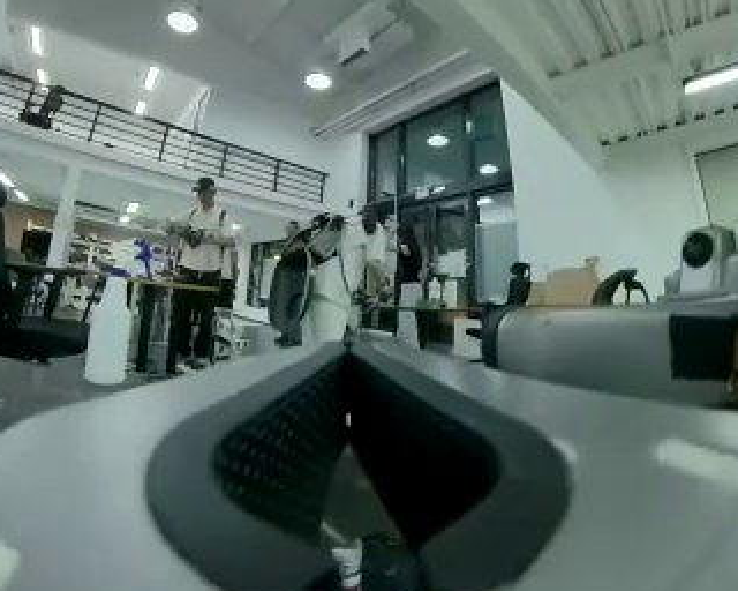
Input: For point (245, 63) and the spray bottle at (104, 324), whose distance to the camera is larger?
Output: point (245, 63)
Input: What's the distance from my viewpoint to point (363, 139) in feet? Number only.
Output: 22.3
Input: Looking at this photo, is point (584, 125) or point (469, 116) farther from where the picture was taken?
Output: point (469, 116)
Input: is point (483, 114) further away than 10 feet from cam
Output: yes
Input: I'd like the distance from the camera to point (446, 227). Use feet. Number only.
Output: 19.1
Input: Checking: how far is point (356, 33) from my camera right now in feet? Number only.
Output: 14.2
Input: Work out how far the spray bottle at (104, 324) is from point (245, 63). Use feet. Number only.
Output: 23.0
